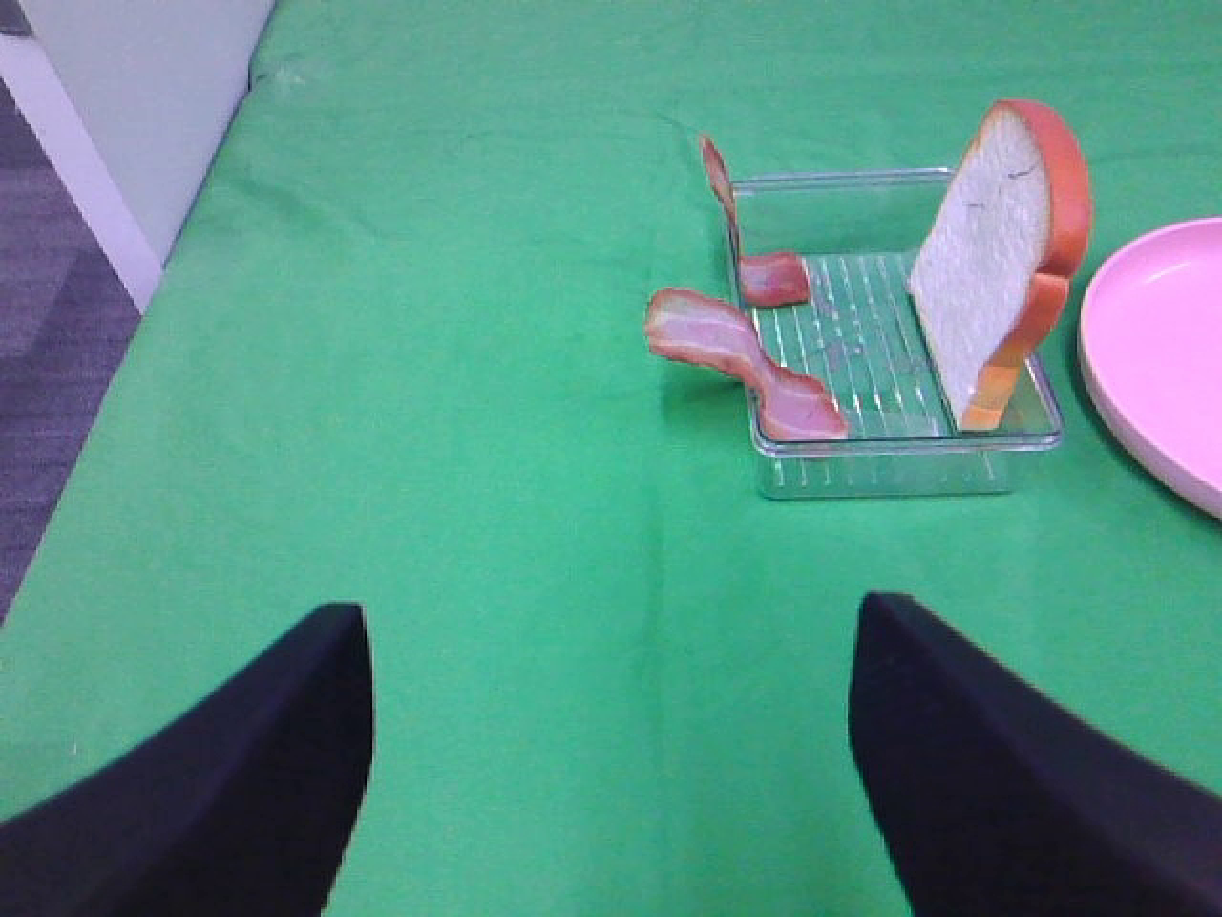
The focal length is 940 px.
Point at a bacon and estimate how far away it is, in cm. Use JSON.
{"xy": [697, 329], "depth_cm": 42.5}
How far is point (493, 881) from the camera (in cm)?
34.7
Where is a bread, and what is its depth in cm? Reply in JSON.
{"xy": [1003, 249], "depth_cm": 41.9}
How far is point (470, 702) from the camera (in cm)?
38.9
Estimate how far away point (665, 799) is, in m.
0.363
